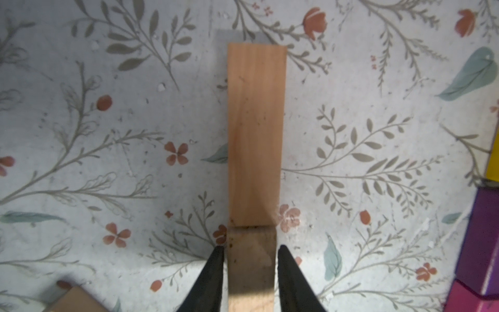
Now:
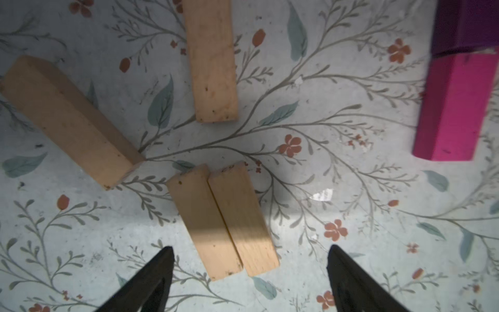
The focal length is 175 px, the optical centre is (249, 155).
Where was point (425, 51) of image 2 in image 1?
[449, 272]
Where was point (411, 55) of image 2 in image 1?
[436, 275]
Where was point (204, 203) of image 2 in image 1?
out of view
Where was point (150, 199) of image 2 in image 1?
out of view
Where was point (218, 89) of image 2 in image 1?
out of view
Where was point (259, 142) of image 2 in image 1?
out of view
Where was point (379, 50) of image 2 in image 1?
[407, 271]
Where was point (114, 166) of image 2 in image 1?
out of view
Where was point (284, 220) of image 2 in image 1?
out of view
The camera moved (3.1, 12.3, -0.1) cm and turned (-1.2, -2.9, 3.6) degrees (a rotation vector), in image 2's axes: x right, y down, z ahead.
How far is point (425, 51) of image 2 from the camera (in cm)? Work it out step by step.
In image 1: (449, 272)
Lens distortion: small, but non-square pixels can throw off triangulation
Depth by eye ≈ 11.0 cm
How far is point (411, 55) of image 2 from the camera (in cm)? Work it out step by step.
In image 1: (436, 275)
Lens distortion: small, but non-square pixels can throw off triangulation
Depth by eye ≈ 11.1 cm
